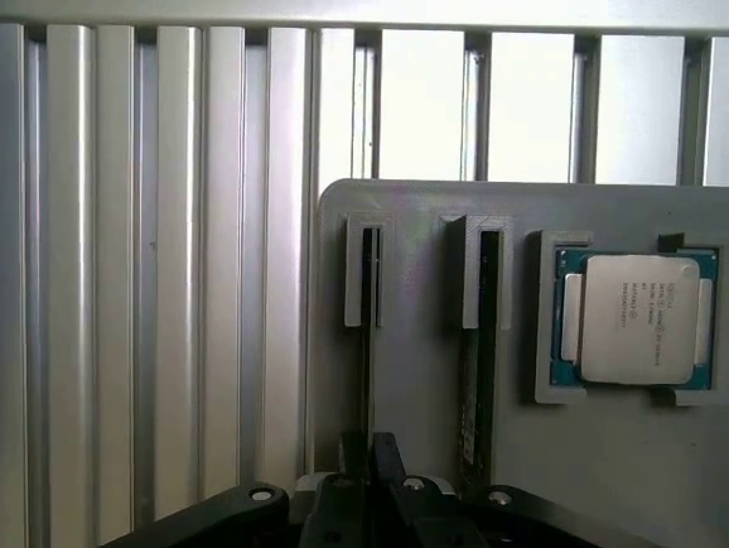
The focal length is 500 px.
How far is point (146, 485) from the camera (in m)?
0.186
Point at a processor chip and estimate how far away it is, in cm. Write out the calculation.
Pixel: (641, 297)
Edge pixels: (636, 384), (643, 256)
Span in pixels = sqrt((643 - 636)^2 + (384 - 256)^2) = 128 px
Real span: about 4.2 cm
Distance from the camera = focal length * real span / span in pixels = 500 * 4.2 / 128 = 16.4 cm
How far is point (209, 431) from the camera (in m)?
0.184
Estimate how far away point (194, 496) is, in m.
0.185
